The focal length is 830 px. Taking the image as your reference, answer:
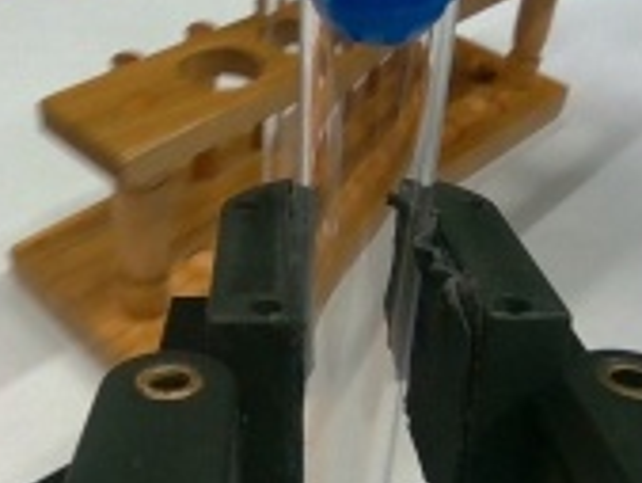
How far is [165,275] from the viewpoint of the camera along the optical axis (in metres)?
0.238

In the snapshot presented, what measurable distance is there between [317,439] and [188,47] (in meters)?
0.158

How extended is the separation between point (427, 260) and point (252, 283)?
17mm

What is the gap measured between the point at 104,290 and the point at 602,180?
0.208 metres

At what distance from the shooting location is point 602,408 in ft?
0.210

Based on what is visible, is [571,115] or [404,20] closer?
[404,20]

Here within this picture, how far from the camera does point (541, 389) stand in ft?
0.232

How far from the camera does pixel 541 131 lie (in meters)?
0.369

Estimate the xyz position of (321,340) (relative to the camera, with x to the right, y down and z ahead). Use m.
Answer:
(0.000, 0.010, 0.082)

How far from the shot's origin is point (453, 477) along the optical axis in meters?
0.075

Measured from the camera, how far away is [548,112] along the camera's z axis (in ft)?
1.212

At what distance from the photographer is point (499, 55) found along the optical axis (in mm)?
389

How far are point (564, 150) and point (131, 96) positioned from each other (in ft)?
0.714

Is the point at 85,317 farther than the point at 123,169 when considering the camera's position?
Yes

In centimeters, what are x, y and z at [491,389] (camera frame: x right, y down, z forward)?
(1.4, 1.3, 7.1)

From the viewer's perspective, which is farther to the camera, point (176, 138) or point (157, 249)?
point (157, 249)

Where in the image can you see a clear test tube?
[362,241]

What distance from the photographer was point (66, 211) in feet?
0.984
